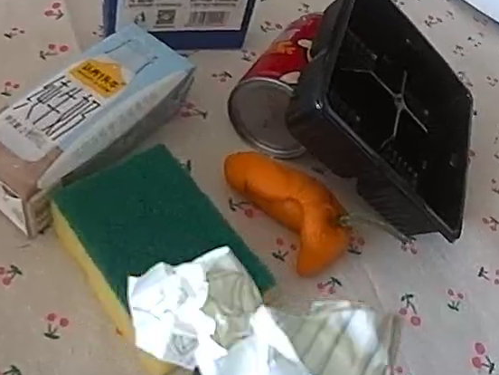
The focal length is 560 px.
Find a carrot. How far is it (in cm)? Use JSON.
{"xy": [297, 212], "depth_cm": 26.2}
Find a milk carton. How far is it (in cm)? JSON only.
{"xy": [80, 121], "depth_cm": 23.5}
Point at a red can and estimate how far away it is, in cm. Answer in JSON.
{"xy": [270, 85], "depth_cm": 27.2}
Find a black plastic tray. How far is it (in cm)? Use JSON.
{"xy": [392, 112], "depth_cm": 28.1}
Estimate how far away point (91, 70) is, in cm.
25.2
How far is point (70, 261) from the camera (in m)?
0.239
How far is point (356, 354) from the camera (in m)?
0.103
